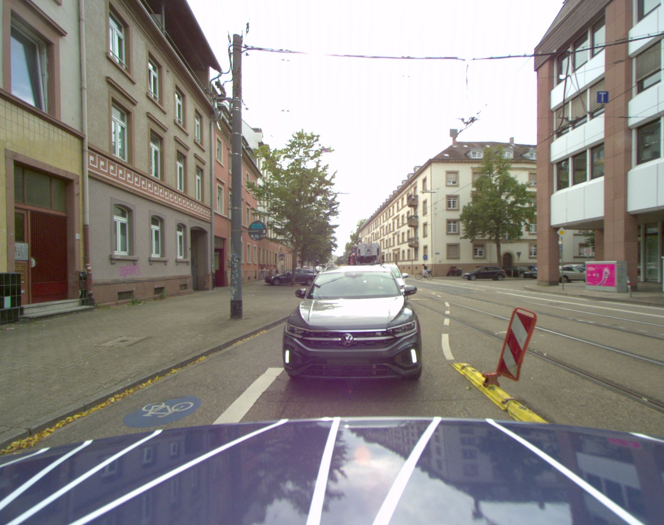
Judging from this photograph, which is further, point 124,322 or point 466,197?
point 466,197

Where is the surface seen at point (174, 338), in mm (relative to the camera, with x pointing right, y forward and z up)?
(-3509, 6691, -1713)

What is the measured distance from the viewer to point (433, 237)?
38.5 m

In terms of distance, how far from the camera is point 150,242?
12590mm

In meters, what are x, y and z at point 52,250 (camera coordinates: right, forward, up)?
(-7.47, 8.11, 0.31)

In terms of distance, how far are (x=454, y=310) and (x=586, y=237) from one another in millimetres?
43913

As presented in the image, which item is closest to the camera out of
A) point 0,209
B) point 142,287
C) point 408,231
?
point 0,209

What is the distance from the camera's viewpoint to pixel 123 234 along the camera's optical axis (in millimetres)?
11044

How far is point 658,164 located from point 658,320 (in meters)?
8.96

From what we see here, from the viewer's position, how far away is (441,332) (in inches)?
277

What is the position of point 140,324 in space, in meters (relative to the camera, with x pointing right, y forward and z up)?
(-5.07, 7.94, -1.65)

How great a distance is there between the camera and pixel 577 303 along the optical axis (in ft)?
39.8

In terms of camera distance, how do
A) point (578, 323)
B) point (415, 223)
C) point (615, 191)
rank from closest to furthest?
point (578, 323), point (615, 191), point (415, 223)

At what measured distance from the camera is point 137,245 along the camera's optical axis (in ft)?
37.6

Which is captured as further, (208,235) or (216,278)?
(216,278)

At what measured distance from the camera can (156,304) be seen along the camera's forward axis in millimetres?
11919

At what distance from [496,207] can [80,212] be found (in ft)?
109

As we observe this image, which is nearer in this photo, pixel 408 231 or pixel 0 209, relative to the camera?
pixel 0 209

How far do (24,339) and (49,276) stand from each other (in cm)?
250

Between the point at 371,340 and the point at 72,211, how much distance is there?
9.64m

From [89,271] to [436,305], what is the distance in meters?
11.8

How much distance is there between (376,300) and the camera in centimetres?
494

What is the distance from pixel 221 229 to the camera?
20404mm
